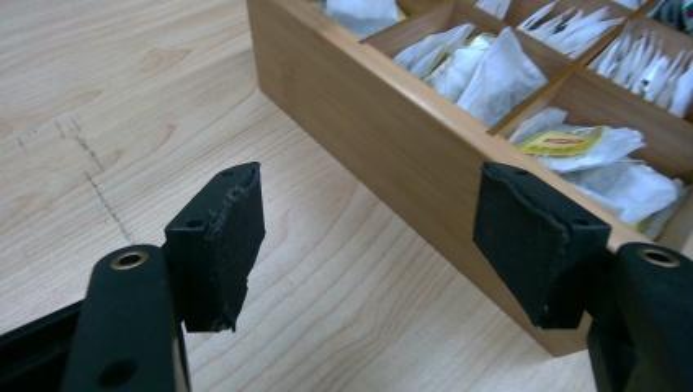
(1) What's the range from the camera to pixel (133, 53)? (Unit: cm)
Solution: 25.2 cm.
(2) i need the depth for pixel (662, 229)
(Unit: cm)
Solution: 13.3 cm.
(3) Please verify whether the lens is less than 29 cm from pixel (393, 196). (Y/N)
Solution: Y.
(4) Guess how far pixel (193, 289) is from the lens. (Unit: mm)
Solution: 74 mm.
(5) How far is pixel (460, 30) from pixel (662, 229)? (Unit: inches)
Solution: 4.7 in.
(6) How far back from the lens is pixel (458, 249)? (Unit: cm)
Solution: 16.9 cm.
